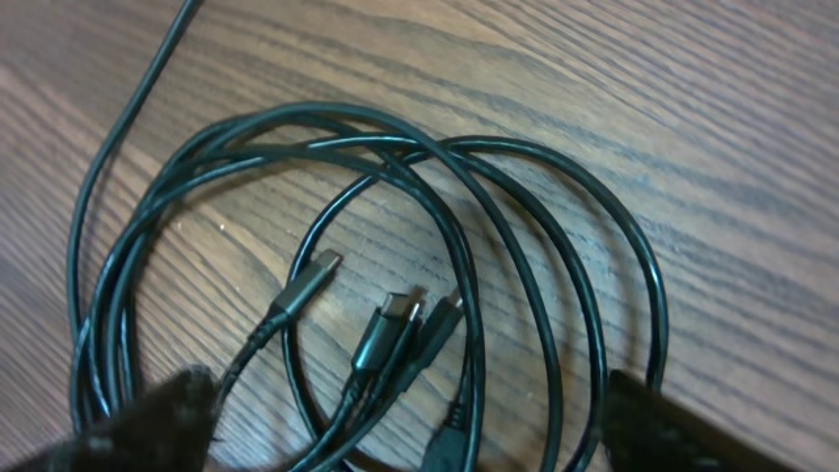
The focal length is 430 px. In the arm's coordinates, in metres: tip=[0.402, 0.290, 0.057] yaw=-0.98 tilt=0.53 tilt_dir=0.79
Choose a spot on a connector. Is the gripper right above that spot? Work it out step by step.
Connector: at (397, 310)
Spot straight below the gripper: (433, 349)
Gap right in the picture ≈ -0.012 m
Gap up in the picture ≈ 0.013 m
Picture right, in the arm's axes = (cos(yaw), sin(yaw)) = (cos(-0.98), sin(-0.98)) = (0.557, -0.830)
Picture up, in the arm's axes = (-sin(yaw), cos(yaw)) = (0.830, 0.557)
Move = gap right × picture right + gap up × picture up = -0.012 × (0.557, -0.830) + 0.013 × (0.830, 0.557) = (0.004, 0.017) m
Target = tip + move = (0.402, 0.290) + (0.004, 0.017) = (0.406, 0.307) m
Length of the move = √(0.004² + 0.017²) = 0.017 m
Lined up (within 0.02 m)? 0.017 < 0.02, so yes
